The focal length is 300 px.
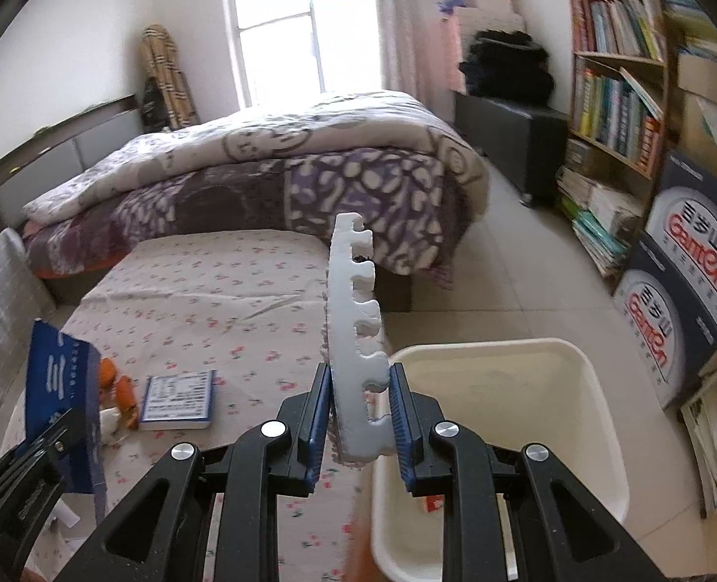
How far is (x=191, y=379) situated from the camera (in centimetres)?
25.1

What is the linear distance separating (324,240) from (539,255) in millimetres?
672

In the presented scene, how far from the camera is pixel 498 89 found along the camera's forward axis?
1.167 meters

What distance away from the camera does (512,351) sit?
0.269 meters

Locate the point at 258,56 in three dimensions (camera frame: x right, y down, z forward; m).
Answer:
(-0.845, -1.990, 1.850)

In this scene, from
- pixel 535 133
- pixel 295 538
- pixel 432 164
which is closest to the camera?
pixel 295 538

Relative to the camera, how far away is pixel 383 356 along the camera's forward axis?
118 mm

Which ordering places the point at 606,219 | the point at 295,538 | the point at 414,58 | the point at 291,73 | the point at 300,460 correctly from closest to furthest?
the point at 300,460 → the point at 295,538 → the point at 606,219 → the point at 414,58 → the point at 291,73

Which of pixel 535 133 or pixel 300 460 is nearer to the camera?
pixel 300 460

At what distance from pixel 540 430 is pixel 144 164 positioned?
3.303ft

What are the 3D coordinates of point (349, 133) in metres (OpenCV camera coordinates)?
(-0.018, -0.287, 0.493)

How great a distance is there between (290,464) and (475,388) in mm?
287

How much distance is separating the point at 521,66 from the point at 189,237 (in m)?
1.681

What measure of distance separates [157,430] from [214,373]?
9.2 cm

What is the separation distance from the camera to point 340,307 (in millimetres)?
134

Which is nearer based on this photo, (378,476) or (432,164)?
(378,476)

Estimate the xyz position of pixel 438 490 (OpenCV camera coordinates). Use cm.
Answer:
(2.1, 5.2, 6.3)

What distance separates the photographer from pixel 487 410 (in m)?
0.333

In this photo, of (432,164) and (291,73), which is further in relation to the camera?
(291,73)

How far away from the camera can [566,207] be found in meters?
0.873

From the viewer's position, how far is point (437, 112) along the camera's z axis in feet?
6.594

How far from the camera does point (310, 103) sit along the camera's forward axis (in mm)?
1113

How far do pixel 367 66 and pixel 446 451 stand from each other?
2.558m
